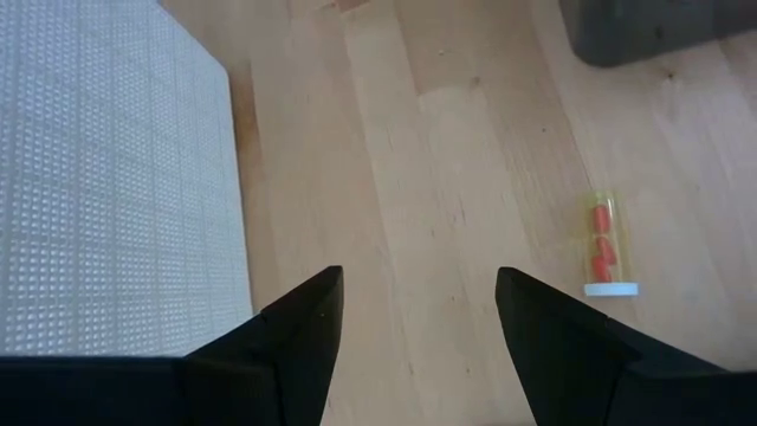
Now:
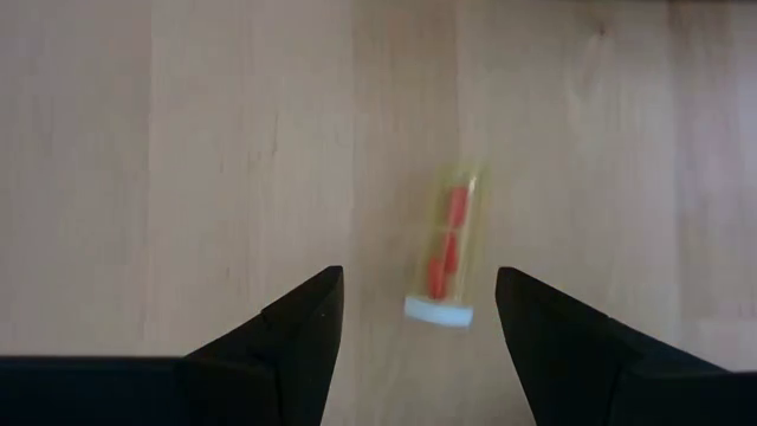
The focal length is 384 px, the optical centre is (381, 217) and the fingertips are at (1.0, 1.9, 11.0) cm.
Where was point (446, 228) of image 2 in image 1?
[598, 235]
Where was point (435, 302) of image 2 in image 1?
[606, 283]
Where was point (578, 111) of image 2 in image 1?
[673, 137]
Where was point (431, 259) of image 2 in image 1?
[593, 258]
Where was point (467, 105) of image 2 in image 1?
[587, 151]
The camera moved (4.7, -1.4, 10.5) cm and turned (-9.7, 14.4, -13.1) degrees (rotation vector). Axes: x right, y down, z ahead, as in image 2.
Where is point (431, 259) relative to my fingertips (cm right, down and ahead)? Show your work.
Match in image 1: (593, 258)
Lens distortion: too large to triangulate
Estimated depth ~ 18.3 cm
Right of the camera = (x - centre x) * depth / focal length = (431 - 381) * 18.3 / 384 = 2.4 cm
Down from the camera = (y - centre y) * depth / focal length = (259 - 217) * 18.3 / 384 = 2.0 cm
From the fingertips = (right, down, depth) - fingertips = (2.4, 2.0, 18.3) - (1.0, 1.9, 11.0) = (1.4, 0.1, 7.3) cm
If I closed now, would that point be between the fingertips? no
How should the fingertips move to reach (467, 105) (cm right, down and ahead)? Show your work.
Match in image 1: (587, 151)
Lens distortion: small, but the shift is too small to rely on once the turn is undone
Estimated depth ~ 18.5 cm
Right of the camera = (x - centre x) * depth / focal length = (467 - 381) * 18.5 / 384 = 4.1 cm
Down from the camera = (y - centre y) * depth / focal length = (105 - 217) * 18.5 / 384 = -5.4 cm
From the fingertips = (right, down, depth) - fingertips = (4.1, -5.4, 18.5) - (1.0, 1.9, 11.0) = (3.1, -7.3, 7.5) cm
If I closed now, would that point be between the fingertips? no
